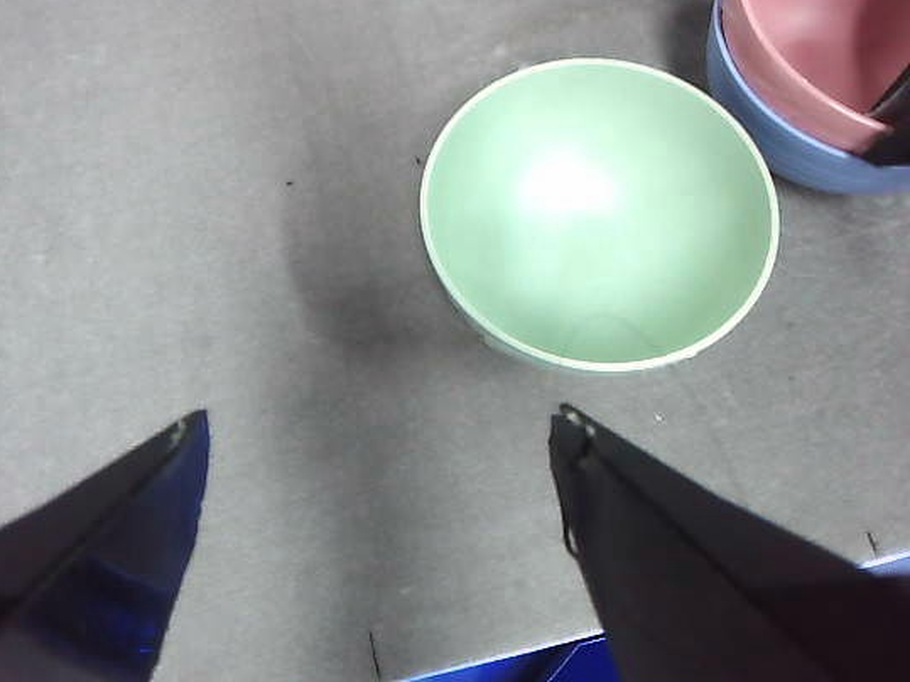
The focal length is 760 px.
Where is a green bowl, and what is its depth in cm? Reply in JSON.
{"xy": [600, 208], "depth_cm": 39.5}
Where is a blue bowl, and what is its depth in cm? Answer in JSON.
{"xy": [796, 154], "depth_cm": 34.6}
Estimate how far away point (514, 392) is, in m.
0.37
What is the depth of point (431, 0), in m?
0.46
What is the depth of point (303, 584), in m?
0.35
